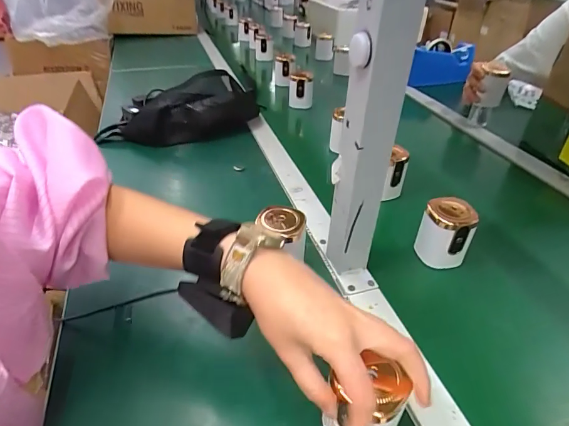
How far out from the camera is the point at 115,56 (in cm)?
124.6

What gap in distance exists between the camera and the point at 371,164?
1.223 ft

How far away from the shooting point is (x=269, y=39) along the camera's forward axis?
4.223 ft

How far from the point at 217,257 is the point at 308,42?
1.58m

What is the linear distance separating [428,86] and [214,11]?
3.853 feet

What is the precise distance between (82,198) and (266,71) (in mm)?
1178

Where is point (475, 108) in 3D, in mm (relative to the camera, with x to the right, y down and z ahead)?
(426, -233, 840)

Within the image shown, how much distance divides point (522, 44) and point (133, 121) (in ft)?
3.40

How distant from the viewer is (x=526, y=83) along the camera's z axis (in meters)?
1.03

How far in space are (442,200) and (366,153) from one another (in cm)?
16.6

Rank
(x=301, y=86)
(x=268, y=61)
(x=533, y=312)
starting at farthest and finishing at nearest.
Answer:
1. (x=268, y=61)
2. (x=301, y=86)
3. (x=533, y=312)

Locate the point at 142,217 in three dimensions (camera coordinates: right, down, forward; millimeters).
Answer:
(-119, 4, 318)

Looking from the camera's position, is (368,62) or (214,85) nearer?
(368,62)

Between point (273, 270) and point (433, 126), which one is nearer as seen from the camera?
point (273, 270)

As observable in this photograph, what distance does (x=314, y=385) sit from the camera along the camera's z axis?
263 mm

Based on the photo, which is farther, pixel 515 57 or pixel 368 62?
pixel 515 57

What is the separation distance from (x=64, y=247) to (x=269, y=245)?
0.525 feet

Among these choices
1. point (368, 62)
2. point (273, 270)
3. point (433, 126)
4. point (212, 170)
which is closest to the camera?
point (273, 270)

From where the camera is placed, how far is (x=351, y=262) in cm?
45.5

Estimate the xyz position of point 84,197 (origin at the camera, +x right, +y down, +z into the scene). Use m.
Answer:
(-0.160, -0.012, 0.303)

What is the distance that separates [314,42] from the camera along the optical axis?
4.977 feet

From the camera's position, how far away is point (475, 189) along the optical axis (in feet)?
2.92

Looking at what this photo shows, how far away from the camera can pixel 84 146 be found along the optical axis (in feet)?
1.04
